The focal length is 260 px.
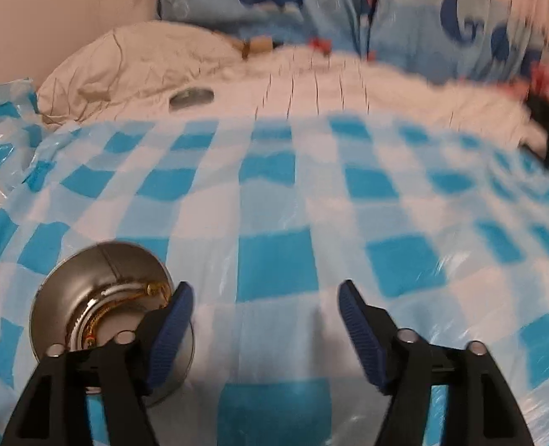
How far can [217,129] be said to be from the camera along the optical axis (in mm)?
371

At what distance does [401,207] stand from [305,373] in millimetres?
181

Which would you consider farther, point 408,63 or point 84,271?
point 408,63

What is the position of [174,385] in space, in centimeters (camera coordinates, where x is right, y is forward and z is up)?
(-5.5, 11.6, -9.1)

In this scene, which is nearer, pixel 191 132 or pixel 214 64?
pixel 191 132

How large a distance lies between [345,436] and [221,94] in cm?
58.6

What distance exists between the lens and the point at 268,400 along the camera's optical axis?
0.108 metres

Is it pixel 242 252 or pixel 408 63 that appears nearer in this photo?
pixel 242 252

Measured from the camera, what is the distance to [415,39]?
564mm

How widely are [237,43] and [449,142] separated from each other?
0.718m

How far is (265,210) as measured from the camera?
210mm

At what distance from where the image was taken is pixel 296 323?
0.142 m

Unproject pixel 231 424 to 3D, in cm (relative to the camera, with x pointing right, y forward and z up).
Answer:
(-2.0, 9.8, -10.0)

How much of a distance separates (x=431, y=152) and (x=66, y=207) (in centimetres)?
45.6

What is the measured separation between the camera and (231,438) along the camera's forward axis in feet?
0.303

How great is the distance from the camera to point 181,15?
65.7 cm

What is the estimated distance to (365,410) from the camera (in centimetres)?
9.5

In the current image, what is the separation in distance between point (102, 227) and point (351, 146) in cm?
29.6

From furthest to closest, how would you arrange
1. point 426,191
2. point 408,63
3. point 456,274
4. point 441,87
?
point 408,63 > point 441,87 > point 426,191 > point 456,274

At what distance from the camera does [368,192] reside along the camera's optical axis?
0.821 ft

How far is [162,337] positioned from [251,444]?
73mm

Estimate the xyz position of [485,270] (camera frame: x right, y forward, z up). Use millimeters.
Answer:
(163, 148, -36)

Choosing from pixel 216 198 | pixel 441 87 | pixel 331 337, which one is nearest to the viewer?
pixel 331 337
